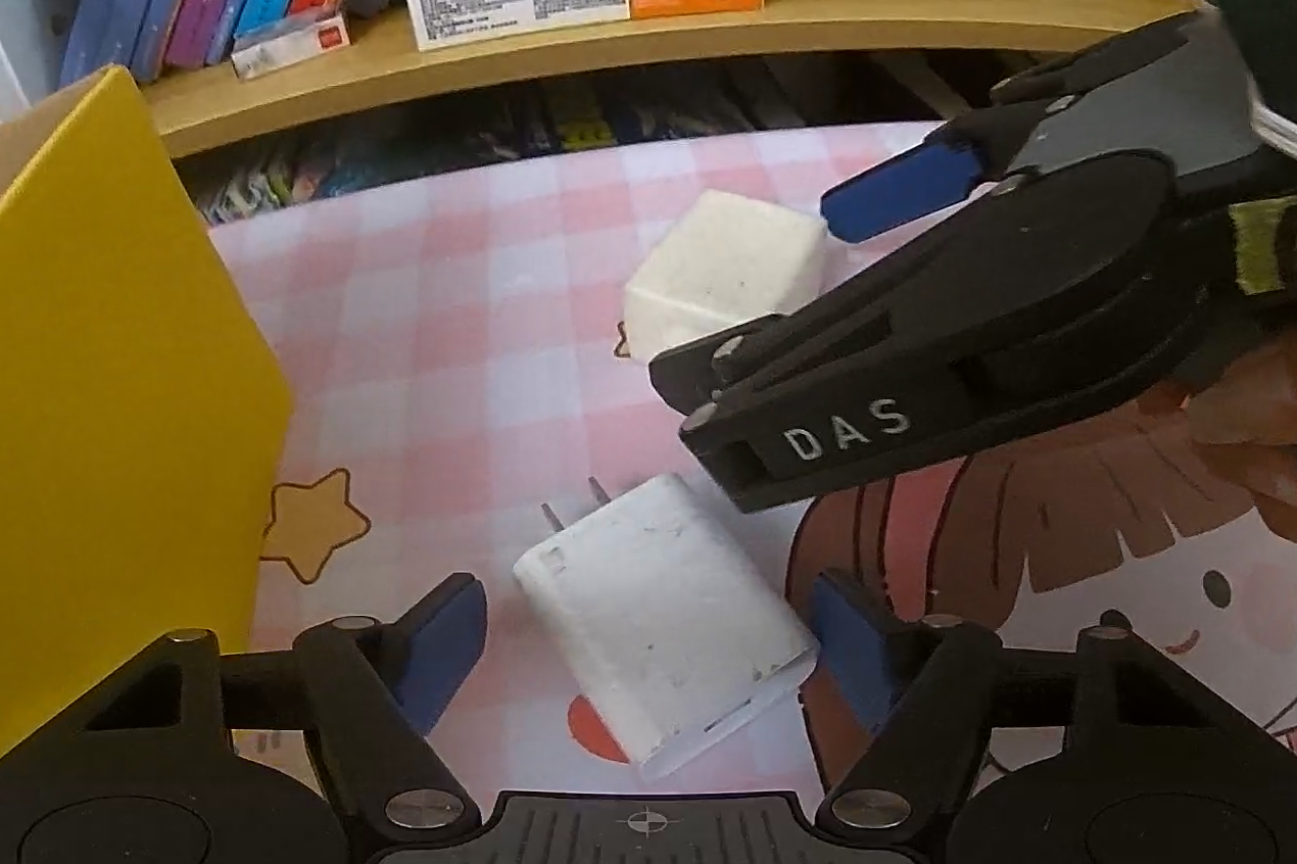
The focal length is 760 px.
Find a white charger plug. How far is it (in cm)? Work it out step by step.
Location: (679, 643)
Opposite edges: (576, 677), (752, 562)
Span in pixels = √((752 - 576)² + (677 - 562)²) = 210 px
Real span ≈ 4.1 cm
Distance from the camera = focal length × real span / span in pixels = 760 × 4.1 / 210 = 14.8 cm
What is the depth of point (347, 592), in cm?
17.7
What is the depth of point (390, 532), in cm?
18.8
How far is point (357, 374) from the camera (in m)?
0.224
